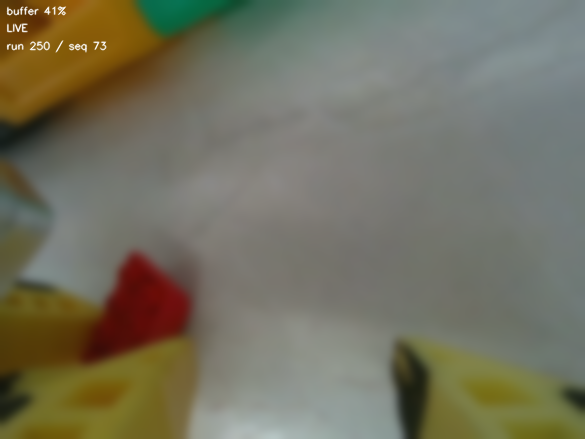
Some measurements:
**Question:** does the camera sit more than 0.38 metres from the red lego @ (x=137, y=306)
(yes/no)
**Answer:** No

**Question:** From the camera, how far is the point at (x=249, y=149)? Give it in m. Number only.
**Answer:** 0.167

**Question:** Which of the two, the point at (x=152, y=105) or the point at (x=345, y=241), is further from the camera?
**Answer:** point at (x=152, y=105)

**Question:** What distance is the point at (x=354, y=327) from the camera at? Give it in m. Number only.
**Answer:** 0.136

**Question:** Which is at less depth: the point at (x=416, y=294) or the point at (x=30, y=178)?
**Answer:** point at (x=416, y=294)

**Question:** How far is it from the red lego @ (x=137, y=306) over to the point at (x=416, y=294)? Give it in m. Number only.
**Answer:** 0.116

